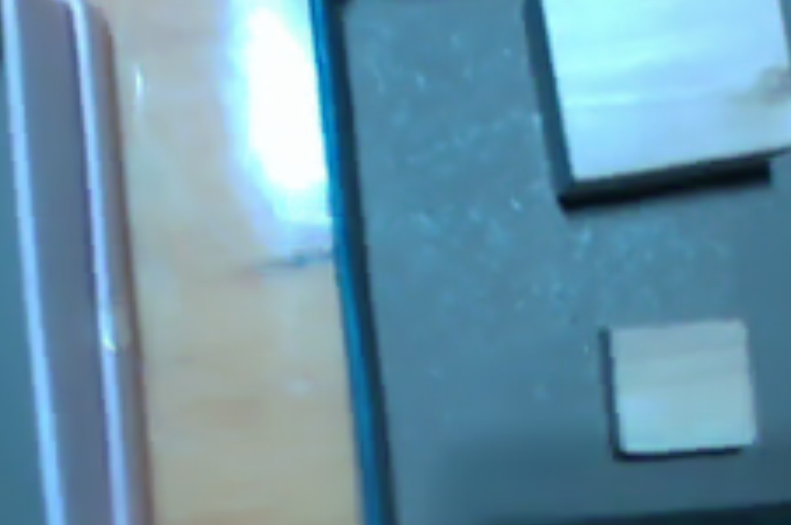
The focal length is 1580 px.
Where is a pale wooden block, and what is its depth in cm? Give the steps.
Location: (684, 397)
Edge pixels: (614, 393), (750, 382)
Span in pixels = sqrt((750 - 614)^2 + (393 - 382)^2) = 136 px
Real span: about 3.1 cm
Depth = focal length * real span / span in pixels = 1580 * 3.1 / 136 = 36.0 cm
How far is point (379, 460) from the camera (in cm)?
35.8
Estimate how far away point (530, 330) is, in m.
0.388
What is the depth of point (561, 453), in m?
0.386
